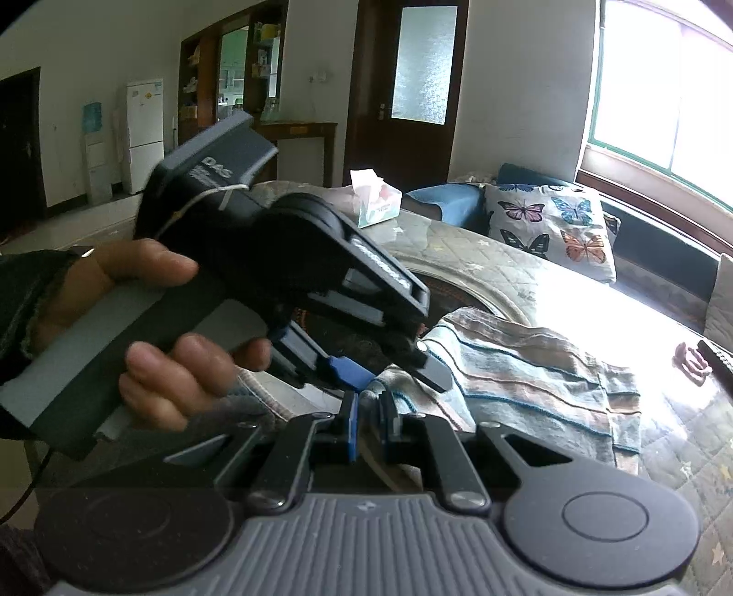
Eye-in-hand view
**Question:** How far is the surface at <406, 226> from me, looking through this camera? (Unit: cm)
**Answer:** Roughly 59.4 cm from the viewpoint.

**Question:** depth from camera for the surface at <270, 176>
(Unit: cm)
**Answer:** Close to 293.5 cm.

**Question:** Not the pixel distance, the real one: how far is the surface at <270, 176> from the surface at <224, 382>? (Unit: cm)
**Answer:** Around 322.2 cm.

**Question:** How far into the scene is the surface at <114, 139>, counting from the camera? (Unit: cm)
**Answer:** That's 295.0 cm.

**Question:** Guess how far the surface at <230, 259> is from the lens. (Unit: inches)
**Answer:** It's about 5.6 in away.

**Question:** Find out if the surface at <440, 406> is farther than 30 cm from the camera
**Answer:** No

